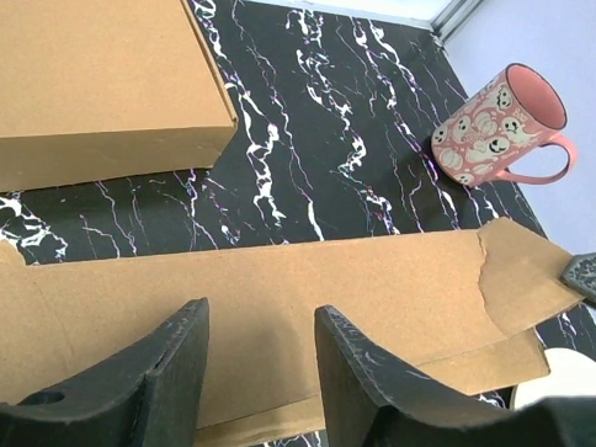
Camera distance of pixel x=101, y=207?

35.5 centimetres

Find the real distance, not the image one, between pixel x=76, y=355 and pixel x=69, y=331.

0.8 centimetres

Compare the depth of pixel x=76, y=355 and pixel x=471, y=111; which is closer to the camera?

pixel x=76, y=355

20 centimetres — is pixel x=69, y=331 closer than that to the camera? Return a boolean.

true

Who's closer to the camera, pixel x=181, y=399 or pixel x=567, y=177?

pixel x=181, y=399

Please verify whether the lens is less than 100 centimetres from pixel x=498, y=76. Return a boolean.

true

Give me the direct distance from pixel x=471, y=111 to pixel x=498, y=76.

4.2 centimetres

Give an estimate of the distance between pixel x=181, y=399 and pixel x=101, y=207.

28.5 centimetres

